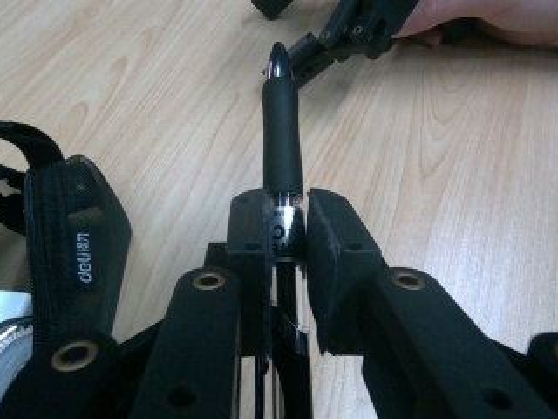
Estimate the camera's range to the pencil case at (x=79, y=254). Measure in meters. Roughly 0.123 m.
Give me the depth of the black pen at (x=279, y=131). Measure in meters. Around 0.109 m.
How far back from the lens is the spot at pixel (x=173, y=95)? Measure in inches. Roughly 10.0 in from the viewpoint.
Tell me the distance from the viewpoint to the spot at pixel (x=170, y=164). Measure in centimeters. It's 22.4 cm away.
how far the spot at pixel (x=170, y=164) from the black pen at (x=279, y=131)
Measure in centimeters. Approximately 13.3 cm.
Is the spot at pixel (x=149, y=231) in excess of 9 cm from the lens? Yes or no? yes
